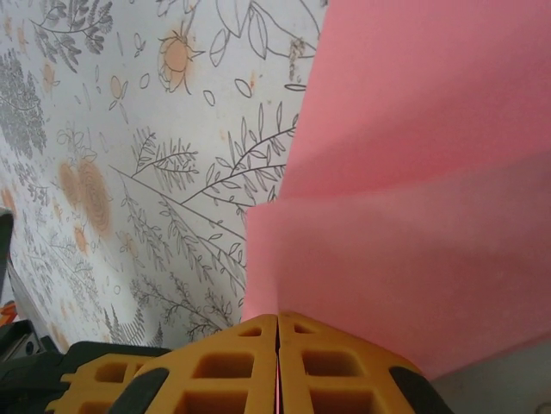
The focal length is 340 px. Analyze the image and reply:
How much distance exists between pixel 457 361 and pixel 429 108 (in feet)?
0.160

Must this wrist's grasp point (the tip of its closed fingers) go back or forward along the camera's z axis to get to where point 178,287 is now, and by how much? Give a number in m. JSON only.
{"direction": "forward", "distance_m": 0.055}

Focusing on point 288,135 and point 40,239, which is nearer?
point 288,135

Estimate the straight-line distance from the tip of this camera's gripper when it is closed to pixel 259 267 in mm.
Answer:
18

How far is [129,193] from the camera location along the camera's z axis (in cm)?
16.0

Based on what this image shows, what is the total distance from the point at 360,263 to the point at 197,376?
0.131 ft

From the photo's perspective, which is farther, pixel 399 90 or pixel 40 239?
pixel 40 239

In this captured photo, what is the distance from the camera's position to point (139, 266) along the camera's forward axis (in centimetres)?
17.2

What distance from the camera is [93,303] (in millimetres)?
250

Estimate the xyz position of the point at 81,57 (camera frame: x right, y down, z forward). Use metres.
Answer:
(-0.094, -0.071, 0.161)

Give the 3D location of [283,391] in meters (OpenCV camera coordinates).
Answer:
(0.001, 0.032, 0.058)

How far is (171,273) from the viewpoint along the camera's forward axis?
0.150 metres

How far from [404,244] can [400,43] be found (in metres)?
0.037

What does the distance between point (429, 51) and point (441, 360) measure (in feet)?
0.191

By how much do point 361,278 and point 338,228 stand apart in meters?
0.012

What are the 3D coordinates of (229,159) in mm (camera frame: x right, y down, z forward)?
(-14, -14, 104)

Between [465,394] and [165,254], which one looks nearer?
[465,394]

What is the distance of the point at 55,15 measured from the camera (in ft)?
0.559

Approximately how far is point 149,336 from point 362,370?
0.510ft

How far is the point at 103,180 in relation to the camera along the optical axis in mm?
179

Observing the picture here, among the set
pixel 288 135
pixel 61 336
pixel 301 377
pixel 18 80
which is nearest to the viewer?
pixel 301 377

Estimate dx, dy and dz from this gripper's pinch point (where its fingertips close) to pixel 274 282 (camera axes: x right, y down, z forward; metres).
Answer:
(-0.001, -0.013, 0.001)

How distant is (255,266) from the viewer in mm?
100

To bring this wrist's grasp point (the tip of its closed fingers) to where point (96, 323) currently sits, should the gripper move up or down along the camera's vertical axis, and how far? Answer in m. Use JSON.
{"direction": "down", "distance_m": 0.055}

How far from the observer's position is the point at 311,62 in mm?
76

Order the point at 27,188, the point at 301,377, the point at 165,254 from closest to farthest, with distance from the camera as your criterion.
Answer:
the point at 301,377 → the point at 165,254 → the point at 27,188

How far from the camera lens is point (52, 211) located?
27.1 cm
